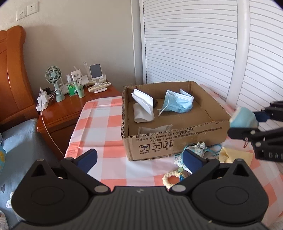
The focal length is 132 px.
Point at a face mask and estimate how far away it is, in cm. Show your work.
Pixel: (177, 104)
Opposite edges: (173, 91), (176, 112)
Size in the image = √((176 − 173)² + (112 − 91)²) = 21 px
Actual size ≈ 6.5 cm
Distance = focal length × actual size ÷ size in the image = 132 × 6.5 ÷ 21 = 40.9 cm
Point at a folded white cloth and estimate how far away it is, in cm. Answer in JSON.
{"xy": [143, 110], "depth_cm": 37.9}
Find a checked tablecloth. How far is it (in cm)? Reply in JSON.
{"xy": [99, 124], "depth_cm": 39.9}
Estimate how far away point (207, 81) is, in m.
0.57
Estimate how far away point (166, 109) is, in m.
0.39
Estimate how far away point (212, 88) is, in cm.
55.8
